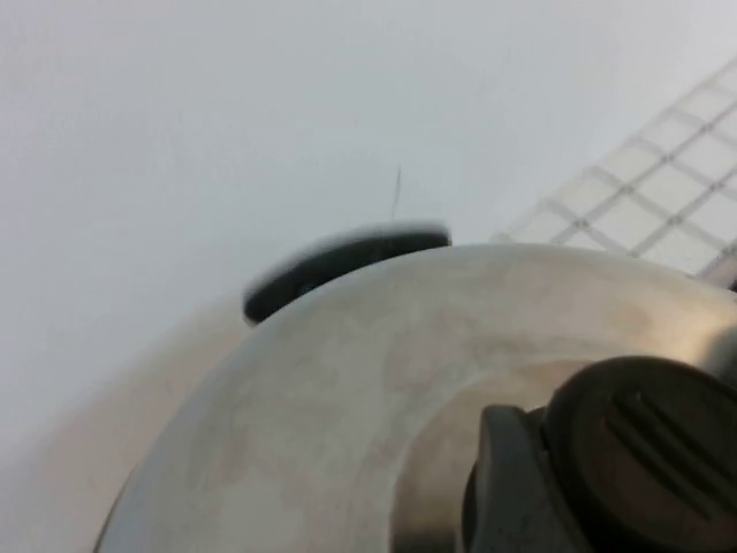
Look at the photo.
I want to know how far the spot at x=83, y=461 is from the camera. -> Somewhere near 0.341 meters.
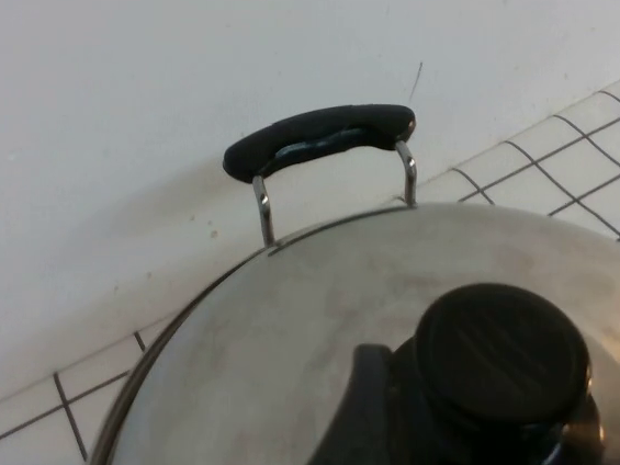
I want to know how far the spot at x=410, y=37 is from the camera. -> Somewhere near 0.390 meters.
